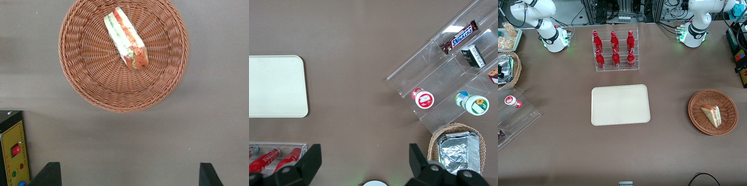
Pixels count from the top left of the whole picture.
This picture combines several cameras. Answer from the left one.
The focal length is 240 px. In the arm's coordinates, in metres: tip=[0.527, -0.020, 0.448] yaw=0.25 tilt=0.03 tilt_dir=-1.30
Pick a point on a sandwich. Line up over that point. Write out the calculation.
Sandwich: at (126, 39)
Where the gripper would land: (143, 77)
Error right in the picture ≈ -0.030 m
Error up in the picture ≈ 0.092 m
Picture right, in the arm's axes = (cos(yaw), sin(yaw)) = (cos(0.25), sin(0.25)) = (0.969, 0.247)
Picture up, in the arm's axes = (-sin(yaw), cos(yaw)) = (-0.247, 0.969)
Move = error right × picture right + error up × picture up = -0.030 × (0.969, 0.247) + 0.092 × (-0.247, 0.969) = (-0.052, 0.082) m
New position = tip + move = (0.527, -0.020) + (-0.052, 0.082) = (0.475, 0.062) m
Distance to move = √((-0.052)² + 0.082²) = 0.097 m
Lined up to begin with (within 0.02 m)? 0.097 ≥ 0.02, so no
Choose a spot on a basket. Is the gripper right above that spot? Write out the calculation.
Basket: at (75, 64)
Where the gripper would land: (143, 77)
Error right in the picture ≈ -0.161 m
Error up in the picture ≈ 0.037 m
Picture right, in the arm's axes = (cos(yaw), sin(yaw)) = (cos(0.25), sin(0.25)) = (0.969, 0.247)
Picture up, in the arm's axes = (-sin(yaw), cos(yaw)) = (-0.247, 0.969)
Move = error right × picture right + error up × picture up = -0.161 × (0.969, 0.247) + 0.037 × (-0.247, 0.969) = (-0.165, -0.004) m
New position = tip + move = (0.527, -0.020) + (-0.165, -0.004) = (0.362, -0.024) m
Distance to move = √((-0.165)² + (-0.004)²) = 0.165 m
Lined up (within 0.02 m)? 0.165 ≥ 0.02, so no
